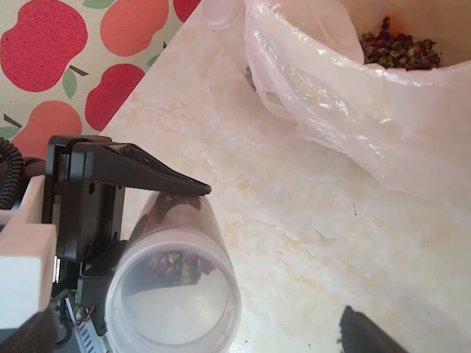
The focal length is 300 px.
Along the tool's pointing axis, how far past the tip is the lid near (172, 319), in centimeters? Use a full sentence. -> Depth-wise, along the approach, the lid near (172, 319) lies in front of the fingers by 2.4 centimeters.
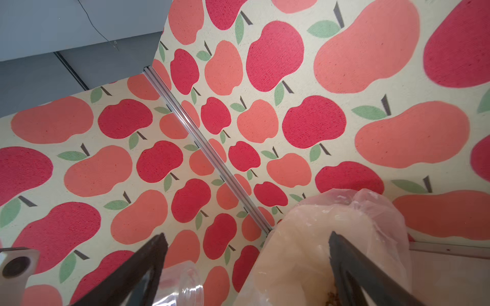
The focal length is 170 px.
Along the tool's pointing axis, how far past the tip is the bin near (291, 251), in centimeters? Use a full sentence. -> Depth-wise, along the approach, the bin near (291, 251) lies in front of the fingers by 20.0 centimeters.
